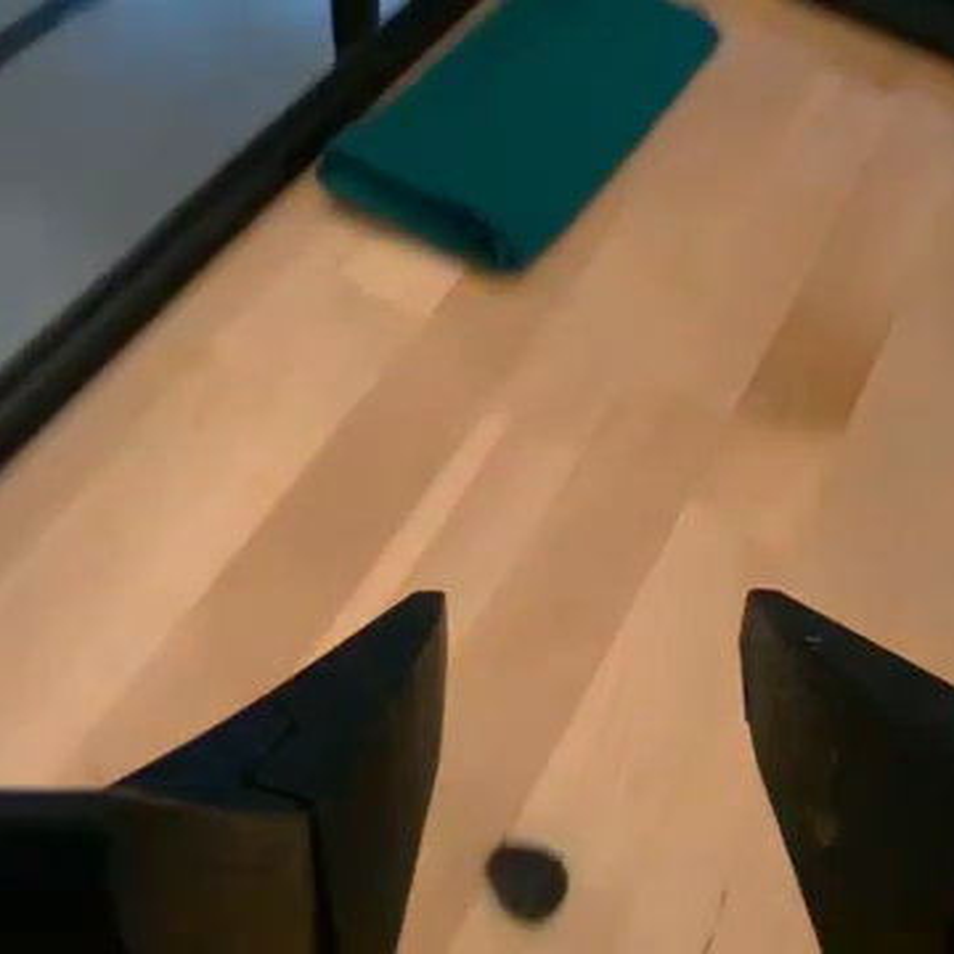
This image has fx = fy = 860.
whats the distance gripper tips -> the tiny dark berry
(Unit: inches) Answer: 8.2
